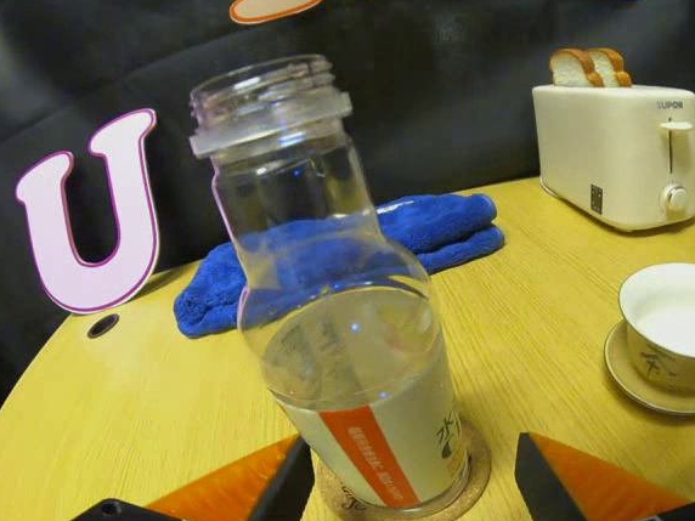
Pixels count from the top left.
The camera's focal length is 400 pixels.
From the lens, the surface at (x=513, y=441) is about 16.2 cm away.
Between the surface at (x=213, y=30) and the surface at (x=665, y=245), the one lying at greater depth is the surface at (x=213, y=30).
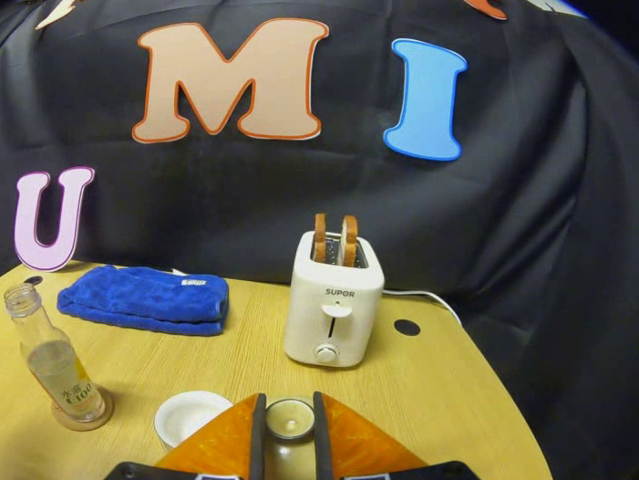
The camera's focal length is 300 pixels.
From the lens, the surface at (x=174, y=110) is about 49.5 cm away.
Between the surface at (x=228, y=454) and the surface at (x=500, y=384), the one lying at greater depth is the surface at (x=500, y=384).
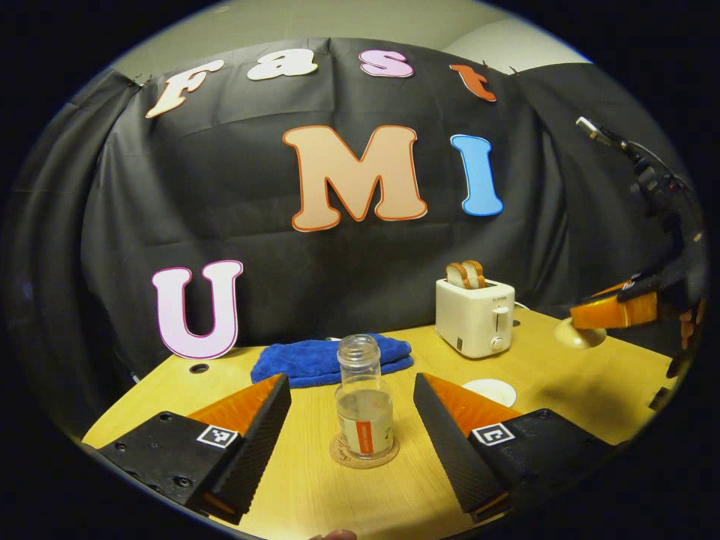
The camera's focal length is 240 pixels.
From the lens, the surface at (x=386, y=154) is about 57.9 cm away.
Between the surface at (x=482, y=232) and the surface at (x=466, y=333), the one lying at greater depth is the surface at (x=482, y=232).
